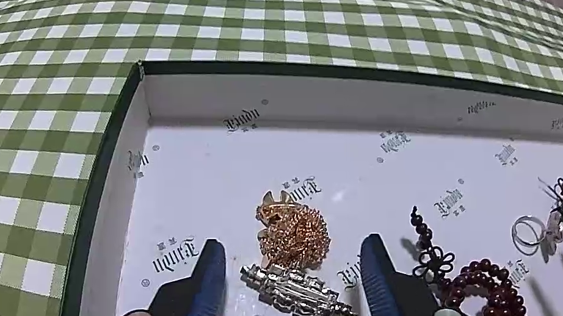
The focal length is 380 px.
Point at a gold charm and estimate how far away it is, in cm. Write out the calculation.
Location: (294, 241)
Edge pixels: (260, 231), (326, 228)
Apparent size = √((326 - 260)² + (231 - 228)²) = 66 px
Physical size ≈ 2.6 cm
Depth = focal length × physical size / apparent size = 380 × 2.6 / 66 = 15.0 cm
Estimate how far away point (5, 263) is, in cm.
12.2
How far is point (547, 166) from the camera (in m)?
0.193
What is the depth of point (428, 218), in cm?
16.2
